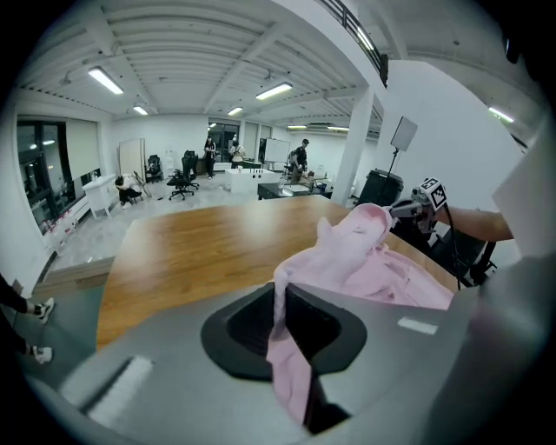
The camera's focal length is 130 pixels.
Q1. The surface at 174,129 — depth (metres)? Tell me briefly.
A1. The surface at 174,129 sits 3.855 metres from the camera.

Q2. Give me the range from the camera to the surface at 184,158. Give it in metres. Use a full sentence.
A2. The camera is separated from the surface at 184,158 by 2.738 metres.

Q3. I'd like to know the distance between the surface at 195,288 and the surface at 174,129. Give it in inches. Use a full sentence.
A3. A straight line from the surface at 195,288 to the surface at 174,129 would be 257.4 inches long.

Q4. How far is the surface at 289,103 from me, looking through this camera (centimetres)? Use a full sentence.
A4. The surface at 289,103 appears at a camera distance of 305.7 centimetres.

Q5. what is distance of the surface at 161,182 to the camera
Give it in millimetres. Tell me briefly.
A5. The depth of the surface at 161,182 is 3946 millimetres.

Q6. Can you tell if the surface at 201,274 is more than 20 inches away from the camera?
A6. no

